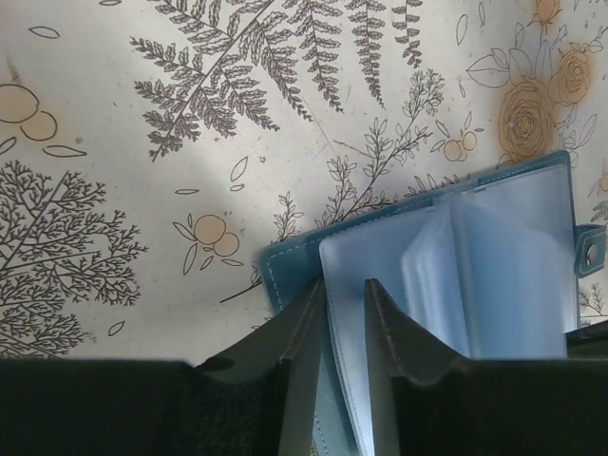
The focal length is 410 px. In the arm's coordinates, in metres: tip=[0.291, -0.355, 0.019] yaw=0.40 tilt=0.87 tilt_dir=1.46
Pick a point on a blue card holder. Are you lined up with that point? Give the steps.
Blue card holder: at (492, 206)
Going straight down, the gripper lands at: (336, 279)
Offset right in the picture ≈ 0.077 m
Offset up in the picture ≈ 0.025 m
Picture right, in the arm's axes = (cos(yaw), sin(yaw)) = (cos(0.40), sin(0.40)) = (0.921, 0.389)
Picture up, in the arm's axes = (-sin(yaw), cos(yaw)) = (-0.389, 0.921)
Move = offset right × picture right + offset up × picture up = 0.077 × (0.921, 0.389) + 0.025 × (-0.389, 0.921) = (0.061, 0.053) m
Goal = tip + move = (0.291, -0.355) + (0.061, 0.053) = (0.352, -0.302) m
Length of the move = √(0.061² + 0.053²) = 0.081 m
Lined up (within 0.02 m)? 0.081 ≥ 0.02, so no
